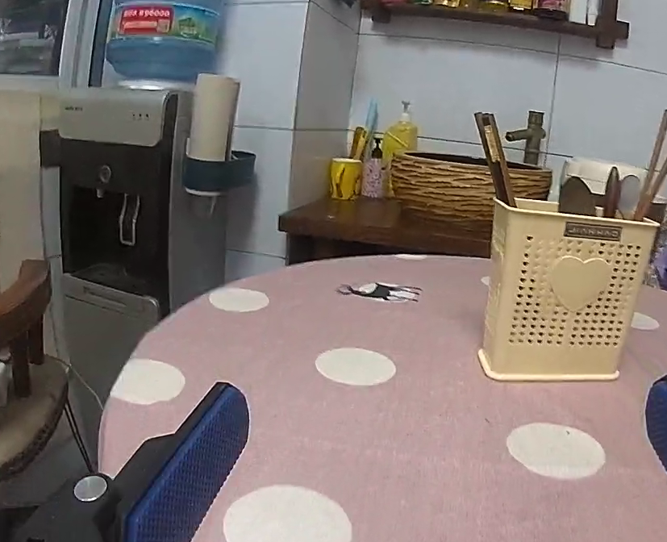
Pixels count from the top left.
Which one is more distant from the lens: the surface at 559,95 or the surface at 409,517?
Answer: surface at 559,95
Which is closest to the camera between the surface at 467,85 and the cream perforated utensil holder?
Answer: cream perforated utensil holder
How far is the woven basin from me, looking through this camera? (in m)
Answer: 0.972
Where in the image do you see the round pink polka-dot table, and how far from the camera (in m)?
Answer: 413,506, 0.269 m
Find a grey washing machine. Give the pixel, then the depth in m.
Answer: Not in frame
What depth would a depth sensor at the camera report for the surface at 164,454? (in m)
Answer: 0.088
